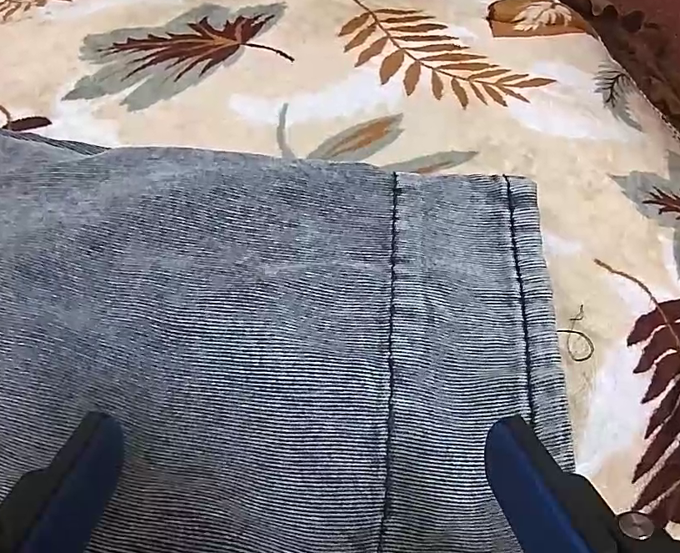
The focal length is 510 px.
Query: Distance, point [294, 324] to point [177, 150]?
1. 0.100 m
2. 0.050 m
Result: 1
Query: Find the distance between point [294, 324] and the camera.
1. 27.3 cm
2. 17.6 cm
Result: 2
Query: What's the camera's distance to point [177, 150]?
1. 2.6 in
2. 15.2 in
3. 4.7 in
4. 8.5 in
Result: 4
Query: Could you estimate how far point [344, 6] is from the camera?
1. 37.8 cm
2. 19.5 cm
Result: 1
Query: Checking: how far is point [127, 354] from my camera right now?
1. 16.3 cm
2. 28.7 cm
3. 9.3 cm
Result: 1
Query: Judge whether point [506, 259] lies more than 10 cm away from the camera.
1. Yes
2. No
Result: 1
